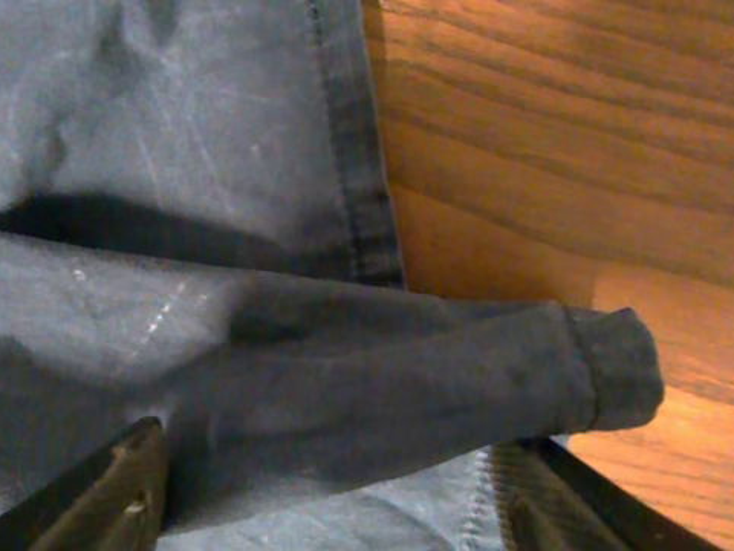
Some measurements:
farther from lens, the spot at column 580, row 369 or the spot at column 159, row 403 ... spot at column 159, row 403
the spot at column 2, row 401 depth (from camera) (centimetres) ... 12
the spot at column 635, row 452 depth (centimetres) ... 14
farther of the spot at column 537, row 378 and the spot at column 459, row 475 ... spot at column 459, row 475
